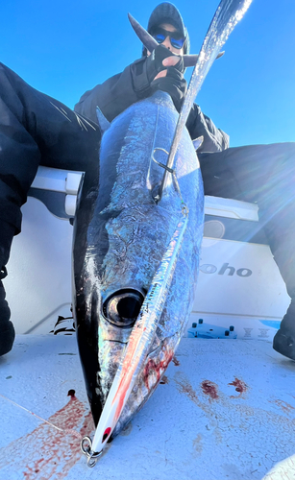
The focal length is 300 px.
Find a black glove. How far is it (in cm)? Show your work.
Pixel: (151, 70)
Edge pixels: (133, 87), (170, 51)
Size in the image = √((170 − 133)² + (87 − 51)²) = 52 px
True size ≈ 14.8 cm
Distance = focal length × true size / size in the image = 300 × 14.8 / 52 = 85.4 cm
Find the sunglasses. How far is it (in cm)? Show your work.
Pixel: (172, 36)
Edge pixels: (151, 34), (184, 42)
Size in the image = √((184 − 151)² + (42 − 34)²) = 34 px
True size ≈ 12.3 cm
Distance = focal length × true size / size in the image = 300 × 12.3 / 34 = 108.5 cm
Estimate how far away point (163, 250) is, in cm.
37.2
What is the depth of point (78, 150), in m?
0.660
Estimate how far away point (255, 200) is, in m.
0.769
